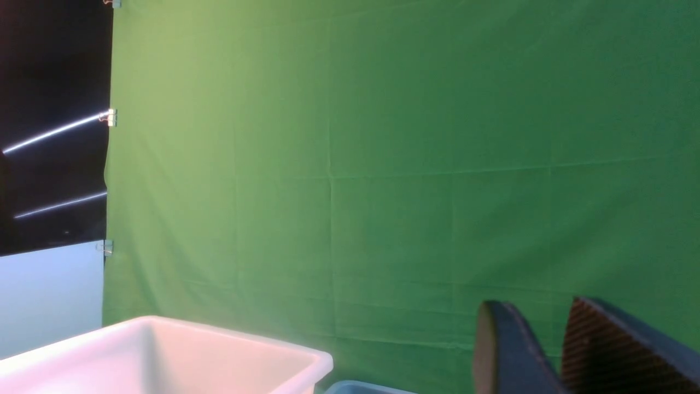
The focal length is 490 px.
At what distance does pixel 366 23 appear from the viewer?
76.4 centimetres

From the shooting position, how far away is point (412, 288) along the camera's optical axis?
0.748 m

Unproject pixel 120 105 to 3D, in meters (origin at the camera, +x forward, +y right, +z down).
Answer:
(0.987, -0.476, -0.199)

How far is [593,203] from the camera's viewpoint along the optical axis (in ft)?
2.123

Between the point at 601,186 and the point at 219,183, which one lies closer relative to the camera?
the point at 601,186

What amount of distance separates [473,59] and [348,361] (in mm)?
498

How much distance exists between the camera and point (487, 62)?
27.32 inches

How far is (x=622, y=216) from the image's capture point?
2.081ft

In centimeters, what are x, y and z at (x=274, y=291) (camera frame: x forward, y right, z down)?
(84.3, -14.6, 14.5)

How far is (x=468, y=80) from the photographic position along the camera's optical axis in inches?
27.71

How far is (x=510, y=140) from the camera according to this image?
0.684 meters

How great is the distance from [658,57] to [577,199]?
0.198m

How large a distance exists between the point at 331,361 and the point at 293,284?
14.9cm

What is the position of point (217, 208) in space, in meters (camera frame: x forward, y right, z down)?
(0.888, -0.256, 0.005)

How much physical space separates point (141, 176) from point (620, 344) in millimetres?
990

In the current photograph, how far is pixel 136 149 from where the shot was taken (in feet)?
3.172

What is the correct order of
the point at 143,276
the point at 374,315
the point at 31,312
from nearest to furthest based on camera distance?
the point at 374,315
the point at 143,276
the point at 31,312

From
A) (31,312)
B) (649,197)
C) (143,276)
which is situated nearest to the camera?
(649,197)

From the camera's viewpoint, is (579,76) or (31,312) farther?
(31,312)

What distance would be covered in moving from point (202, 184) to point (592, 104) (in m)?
0.646

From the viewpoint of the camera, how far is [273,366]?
0.782 meters

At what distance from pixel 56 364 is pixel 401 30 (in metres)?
0.721

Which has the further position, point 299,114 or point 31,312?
point 31,312
